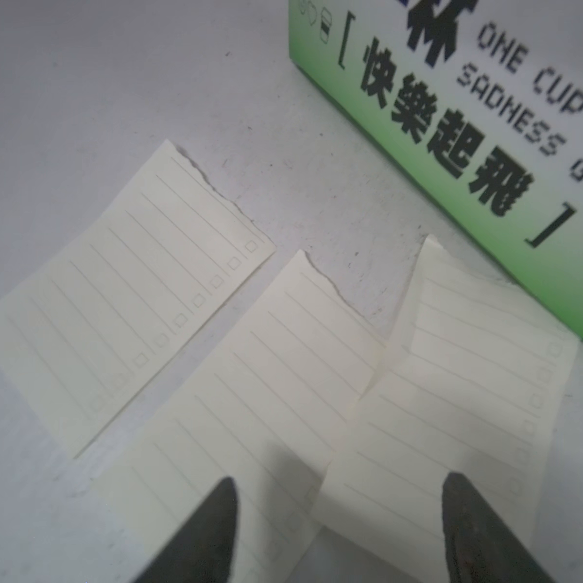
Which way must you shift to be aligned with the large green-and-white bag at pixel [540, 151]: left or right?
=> Right.
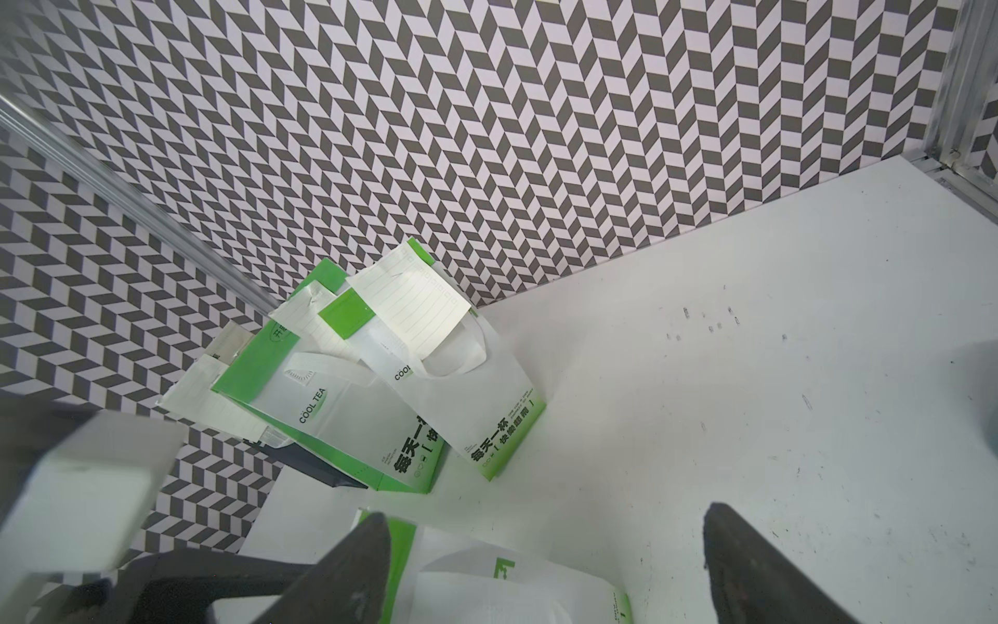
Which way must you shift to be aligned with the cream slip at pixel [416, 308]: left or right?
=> Left.
